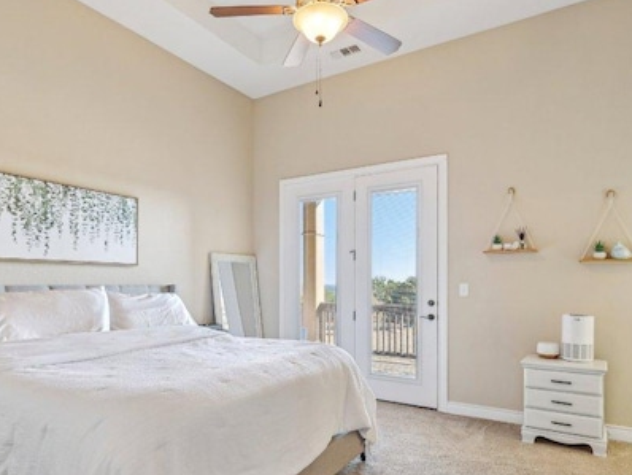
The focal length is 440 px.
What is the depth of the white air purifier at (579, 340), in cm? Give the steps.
Endpoints: (577, 314), (577, 361)
True span ~ 35.5 cm
Apparent span = 361 - 314 = 47 px
Depth = focal length * true span / apparent span = 440 * 35.5 / 47 = 332.3 cm
